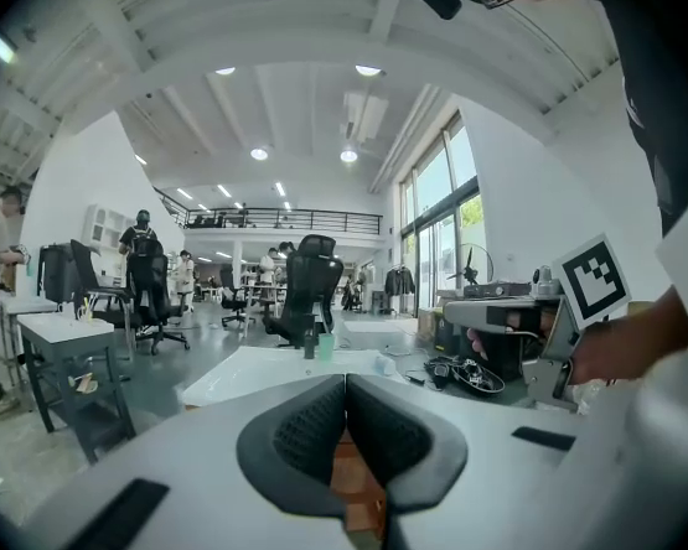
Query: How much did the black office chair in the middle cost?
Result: Can't tell from the photo.
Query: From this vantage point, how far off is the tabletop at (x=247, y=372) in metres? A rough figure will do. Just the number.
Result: 0.5
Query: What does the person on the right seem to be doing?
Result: They seem to be holding a gripper-like device with a black-and-white marker on it.
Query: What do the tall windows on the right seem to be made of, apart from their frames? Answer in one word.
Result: Glass
